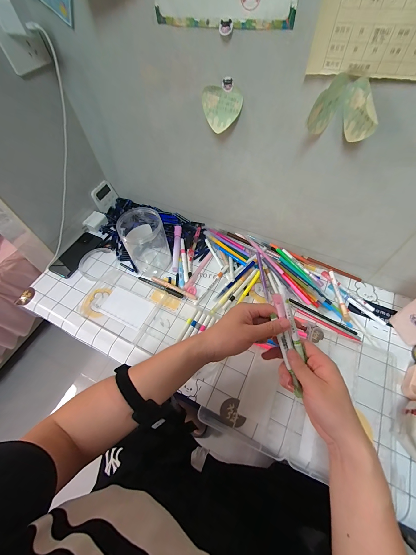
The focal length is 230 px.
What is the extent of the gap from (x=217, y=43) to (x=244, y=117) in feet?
0.34

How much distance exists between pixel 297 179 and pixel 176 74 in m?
0.28

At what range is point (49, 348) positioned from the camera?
4.326ft

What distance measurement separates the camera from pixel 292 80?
0.34 metres

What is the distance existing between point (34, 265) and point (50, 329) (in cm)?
44.6

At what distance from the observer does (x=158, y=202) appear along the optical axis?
0.74 m

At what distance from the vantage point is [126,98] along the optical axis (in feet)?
1.67

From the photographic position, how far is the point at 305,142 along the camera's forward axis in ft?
1.29

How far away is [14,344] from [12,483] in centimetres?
111.5

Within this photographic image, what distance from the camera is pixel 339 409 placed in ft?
0.98

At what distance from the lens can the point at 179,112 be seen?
47.2 centimetres

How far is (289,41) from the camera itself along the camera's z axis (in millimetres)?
311

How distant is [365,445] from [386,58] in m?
0.46

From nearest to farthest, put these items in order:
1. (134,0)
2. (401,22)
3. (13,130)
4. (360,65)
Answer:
(401,22) < (360,65) < (134,0) < (13,130)

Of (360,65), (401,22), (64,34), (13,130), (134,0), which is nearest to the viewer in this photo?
(401,22)

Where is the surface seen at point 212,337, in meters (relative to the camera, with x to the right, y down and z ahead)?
(0.006, 0.090, 0.354)

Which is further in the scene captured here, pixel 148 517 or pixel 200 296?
pixel 200 296

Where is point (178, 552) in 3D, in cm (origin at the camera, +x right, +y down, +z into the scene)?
(-3.3, 30.5, 26.1)

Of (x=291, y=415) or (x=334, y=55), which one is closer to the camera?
(x=334, y=55)

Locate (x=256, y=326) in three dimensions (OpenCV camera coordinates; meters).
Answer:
(0.073, 0.074, 0.352)

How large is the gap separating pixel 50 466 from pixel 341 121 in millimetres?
593

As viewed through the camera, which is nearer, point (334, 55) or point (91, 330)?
point (334, 55)

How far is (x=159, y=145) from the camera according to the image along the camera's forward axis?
1.889 feet
